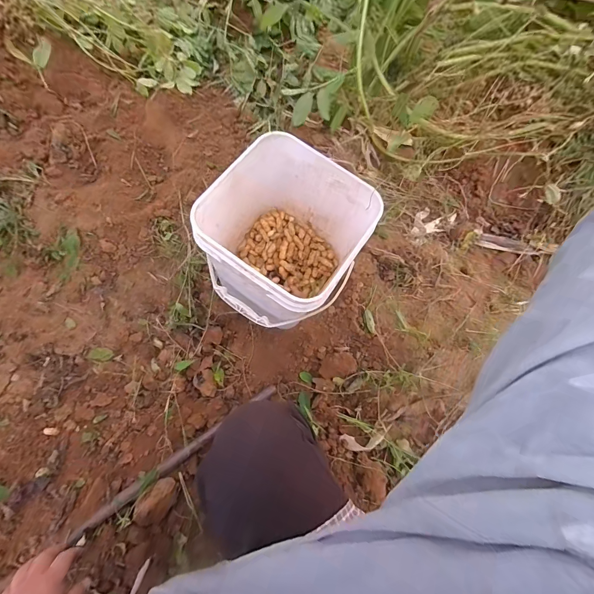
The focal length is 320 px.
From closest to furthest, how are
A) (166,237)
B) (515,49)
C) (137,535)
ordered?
(515,49)
(137,535)
(166,237)

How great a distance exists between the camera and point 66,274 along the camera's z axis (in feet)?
2.55

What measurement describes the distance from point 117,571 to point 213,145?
3.107ft

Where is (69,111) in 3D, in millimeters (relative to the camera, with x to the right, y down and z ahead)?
(-603, -491, 835)

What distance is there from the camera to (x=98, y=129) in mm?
829

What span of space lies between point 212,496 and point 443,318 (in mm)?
545

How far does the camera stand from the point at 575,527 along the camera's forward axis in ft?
0.48

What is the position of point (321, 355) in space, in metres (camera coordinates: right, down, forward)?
(0.054, 0.129, 0.705)

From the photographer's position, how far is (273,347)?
0.71 metres

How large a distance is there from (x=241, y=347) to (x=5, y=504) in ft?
1.64

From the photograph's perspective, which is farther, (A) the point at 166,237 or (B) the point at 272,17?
(B) the point at 272,17

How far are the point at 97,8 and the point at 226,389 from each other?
1146 millimetres

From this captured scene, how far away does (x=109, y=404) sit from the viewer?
2.241 feet

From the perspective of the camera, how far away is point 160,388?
0.73 metres

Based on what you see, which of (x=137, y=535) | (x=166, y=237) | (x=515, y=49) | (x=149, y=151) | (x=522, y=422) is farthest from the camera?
(x=149, y=151)

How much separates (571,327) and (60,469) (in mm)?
820

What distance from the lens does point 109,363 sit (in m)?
0.74

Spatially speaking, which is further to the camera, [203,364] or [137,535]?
[203,364]

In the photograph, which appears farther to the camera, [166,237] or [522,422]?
[166,237]

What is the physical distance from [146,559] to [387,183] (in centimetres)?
101.3

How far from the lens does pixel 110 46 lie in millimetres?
897

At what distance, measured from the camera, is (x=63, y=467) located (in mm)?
612

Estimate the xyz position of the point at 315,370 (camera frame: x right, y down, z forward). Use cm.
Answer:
(4.2, 16.5, 71.3)
